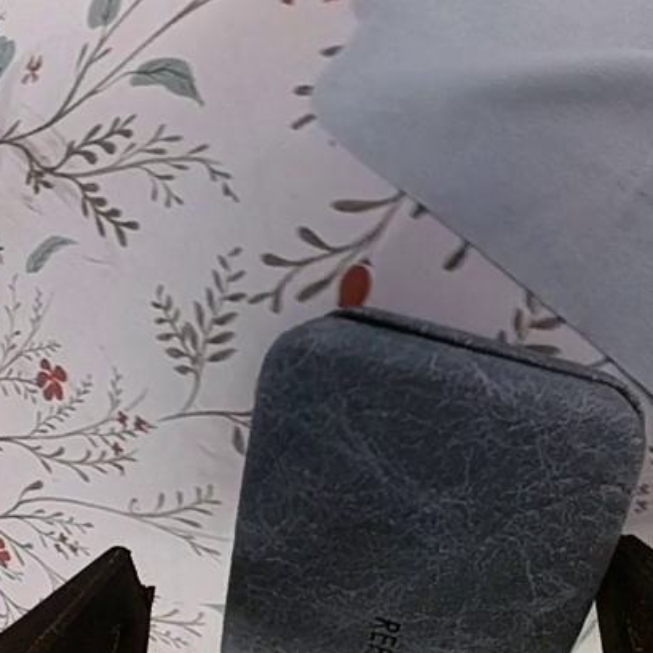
If the end effector should aim straight at the grey-blue case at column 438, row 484, what in-plane move is needed? A rough figure will do. -> Right: 11 mm, then up: 23 mm.
